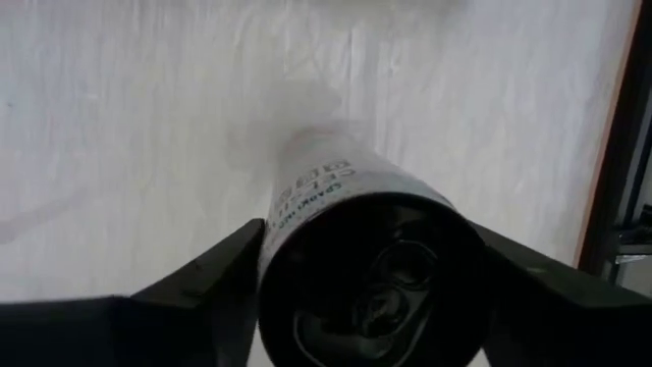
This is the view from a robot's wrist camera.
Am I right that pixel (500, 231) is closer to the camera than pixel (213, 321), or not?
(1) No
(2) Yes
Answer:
(1) No
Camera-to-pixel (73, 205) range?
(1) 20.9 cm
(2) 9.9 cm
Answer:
(1) 20.9 cm
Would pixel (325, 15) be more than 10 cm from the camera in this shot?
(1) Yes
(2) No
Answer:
(1) Yes
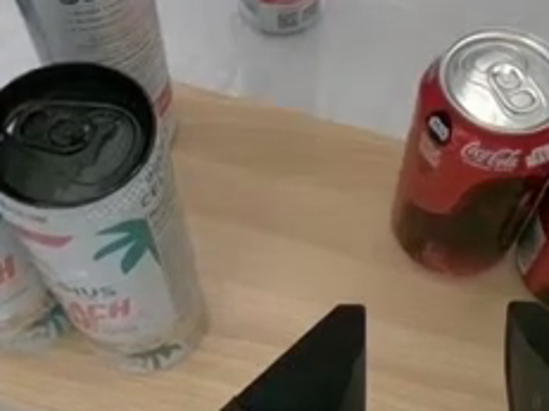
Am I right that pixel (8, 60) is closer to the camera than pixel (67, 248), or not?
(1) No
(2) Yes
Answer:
(1) No
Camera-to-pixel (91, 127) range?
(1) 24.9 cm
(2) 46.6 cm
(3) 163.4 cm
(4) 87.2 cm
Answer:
(1) 24.9 cm
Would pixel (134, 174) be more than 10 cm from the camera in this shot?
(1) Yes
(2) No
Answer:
(1) Yes
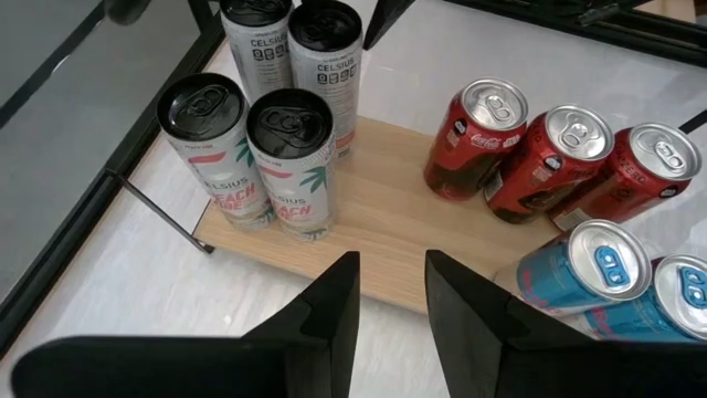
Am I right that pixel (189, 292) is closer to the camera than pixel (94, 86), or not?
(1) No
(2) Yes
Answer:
(2) Yes
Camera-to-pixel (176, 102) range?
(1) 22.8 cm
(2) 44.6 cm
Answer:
(1) 22.8 cm
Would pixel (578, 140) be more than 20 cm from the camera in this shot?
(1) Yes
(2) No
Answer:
(1) Yes
